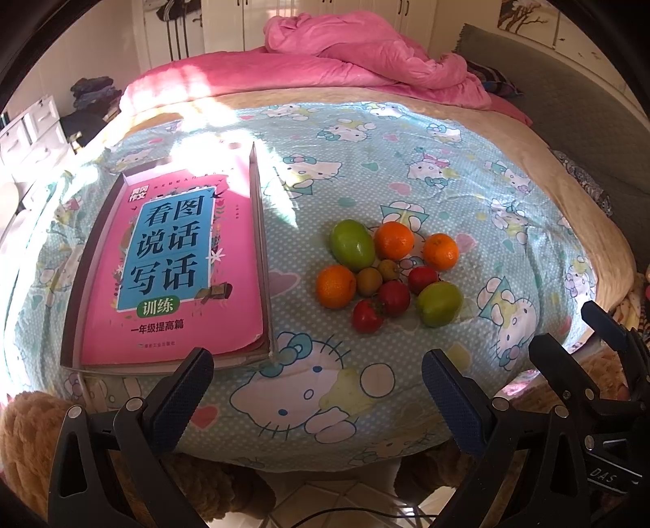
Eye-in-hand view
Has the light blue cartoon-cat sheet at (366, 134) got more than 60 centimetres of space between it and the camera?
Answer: no
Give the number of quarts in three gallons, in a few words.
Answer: 12 quarts
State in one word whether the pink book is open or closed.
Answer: Closed
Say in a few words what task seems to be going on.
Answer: Picking up or sorting fruit
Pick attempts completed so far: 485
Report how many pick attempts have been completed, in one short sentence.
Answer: 485 pick attempts have been completed so far.
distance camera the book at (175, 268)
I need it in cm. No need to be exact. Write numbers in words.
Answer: twenty-two centimetres
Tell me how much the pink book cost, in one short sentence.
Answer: I can't tell the book's price from the photo.
